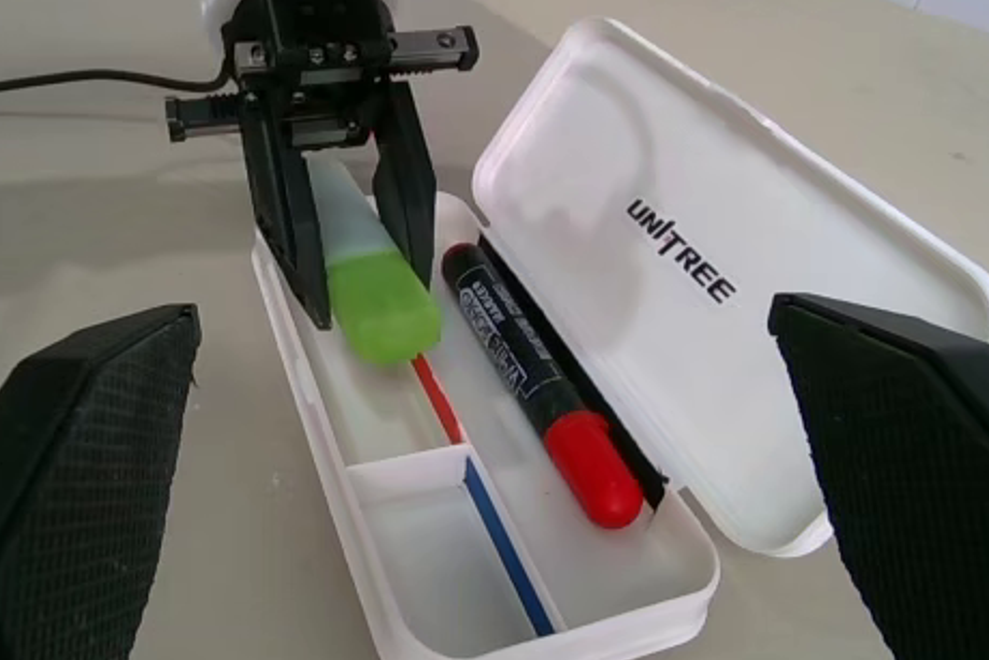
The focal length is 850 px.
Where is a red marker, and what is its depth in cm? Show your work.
Position in the image: (572, 433)
Endpoints: (519, 399), (563, 371)
Size in the image = √((563 - 519)² + (399 - 371)²) = 52 px
Real size ≈ 1.6 cm
Distance = focal length · real size / size in the image = 850 · 1.6 / 52 = 26.2 cm
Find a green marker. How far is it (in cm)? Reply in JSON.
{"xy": [385, 314], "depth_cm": 26.0}
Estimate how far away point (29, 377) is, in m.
0.074
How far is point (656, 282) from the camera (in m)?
0.290
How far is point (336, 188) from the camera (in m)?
0.304
